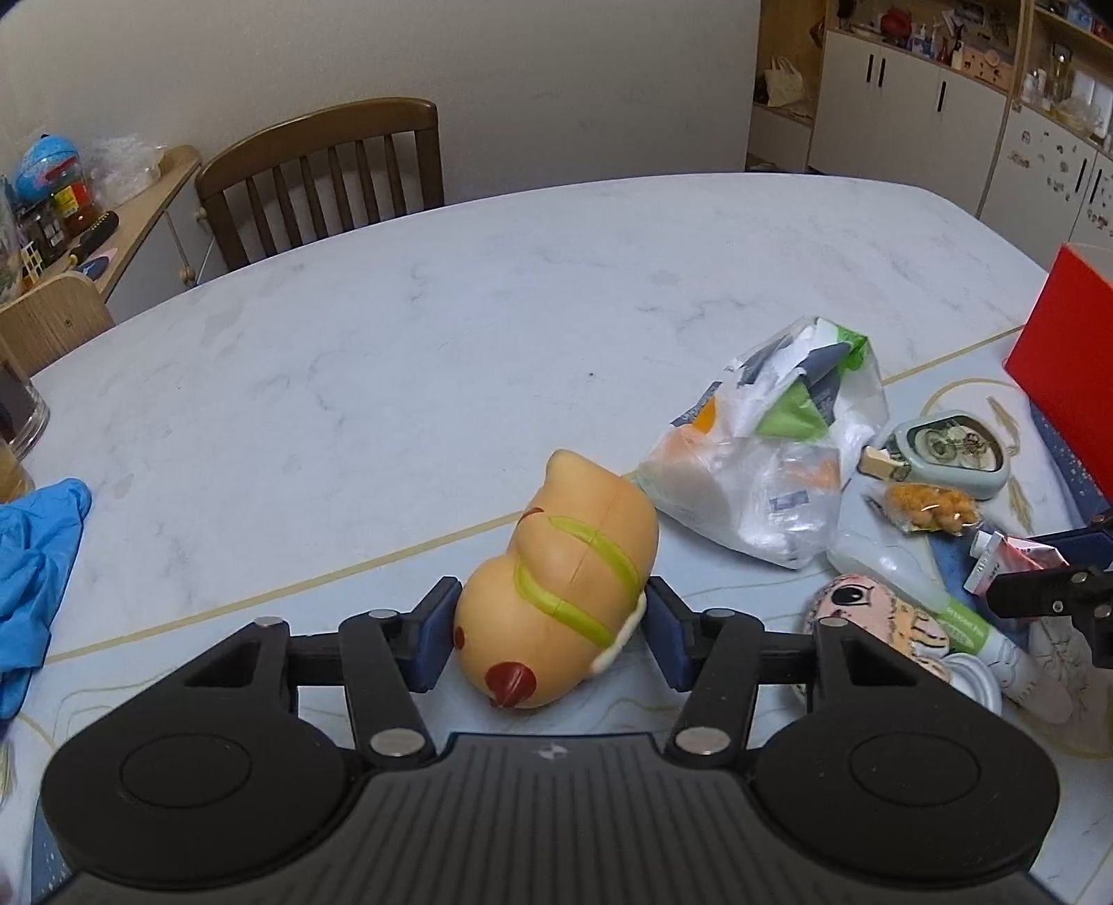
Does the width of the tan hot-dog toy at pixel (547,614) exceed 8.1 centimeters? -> no
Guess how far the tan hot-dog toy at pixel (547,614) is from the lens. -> Close to 12.2 centimeters.
